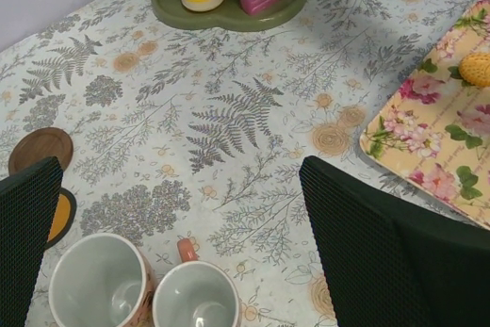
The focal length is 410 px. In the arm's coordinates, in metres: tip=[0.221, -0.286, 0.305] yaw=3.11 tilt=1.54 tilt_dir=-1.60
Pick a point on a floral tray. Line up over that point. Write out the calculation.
Floral tray: at (440, 138)
Where the gripper would land: (233, 296)
Error right in the picture ≈ 0.230 m
Error up in the picture ≈ 0.167 m
Picture right, in the arm's axes = (cos(yaw), sin(yaw)) = (cos(3.11), sin(3.11)) = (-1.000, 0.032)
Picture up, in the arm's axes = (-sin(yaw), cos(yaw)) = (-0.032, -1.000)
Move = error right * picture right + error up * picture up = 0.230 * (-1.000, 0.032) + 0.167 * (-0.032, -1.000) = (-0.235, -0.160) m
Goal = tip + move = (0.221, -0.286) + (-0.235, -0.160) = (-0.014, -0.446) m
Length of the move = sqrt((-0.235)^2 + (-0.160)^2) = 0.284 m
Lined up before the move (within 0.02 m)? 0.284 >= 0.02, so no
